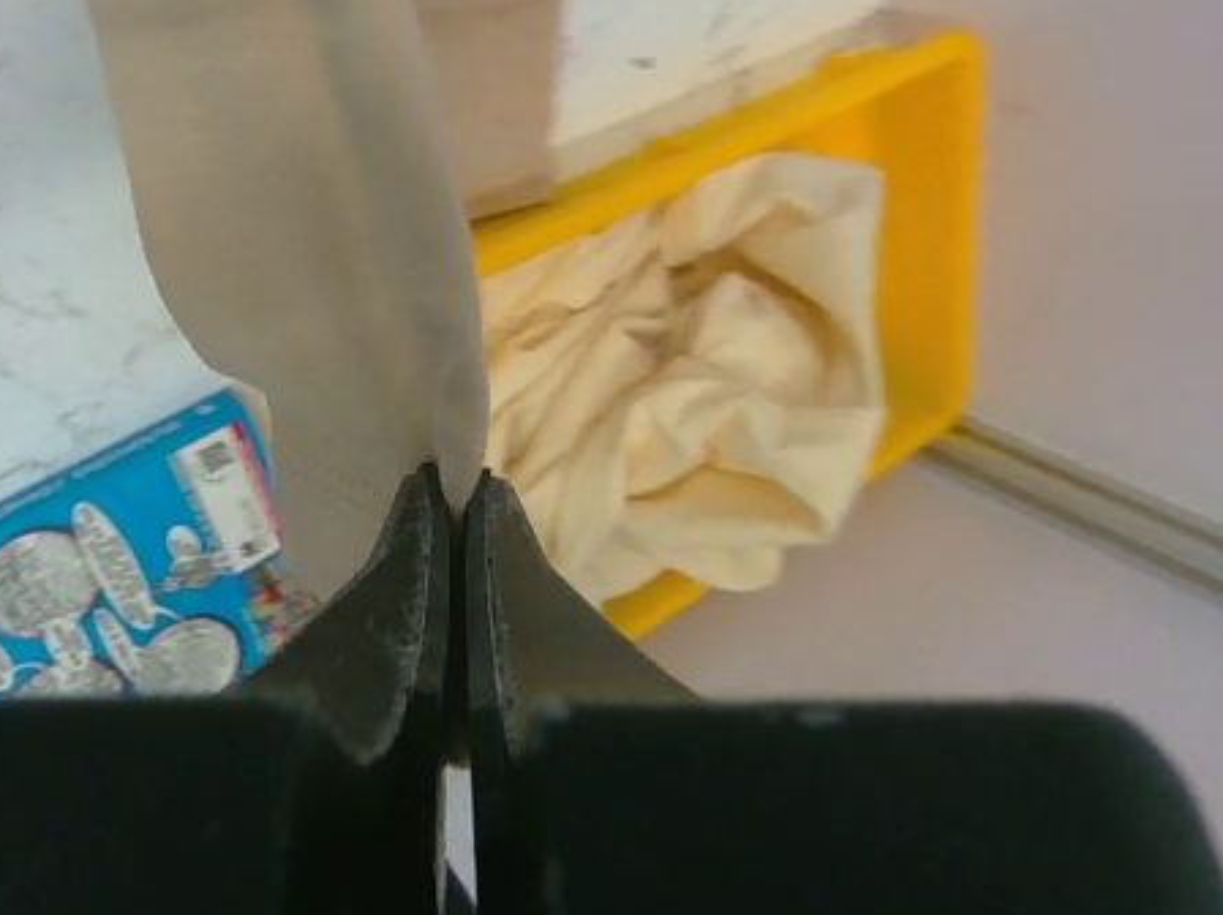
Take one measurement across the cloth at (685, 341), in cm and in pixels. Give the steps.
Real span ≈ 17.3 cm
Endpoints: (680, 198), (694, 576)
Span in pixels = √((694 - 680)² + (576 - 198)²) = 378 px
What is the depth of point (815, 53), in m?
0.578
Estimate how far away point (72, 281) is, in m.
0.406
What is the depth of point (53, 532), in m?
0.411
